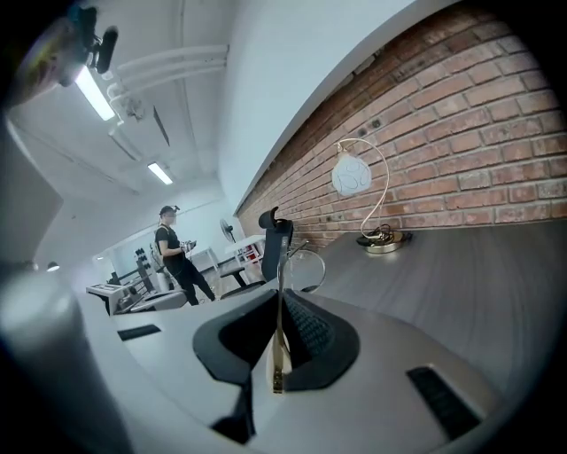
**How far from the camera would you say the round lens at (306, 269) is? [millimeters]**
Roughly 542mm.

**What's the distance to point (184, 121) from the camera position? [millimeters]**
Point (184, 121) sits about 1766mm away.

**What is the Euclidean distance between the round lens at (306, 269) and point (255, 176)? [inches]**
Somewhere around 45.7in.

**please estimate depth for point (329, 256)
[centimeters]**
About 55.0cm from the camera.

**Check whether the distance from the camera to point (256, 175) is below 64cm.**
no

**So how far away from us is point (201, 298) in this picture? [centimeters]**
That's 229.1cm.

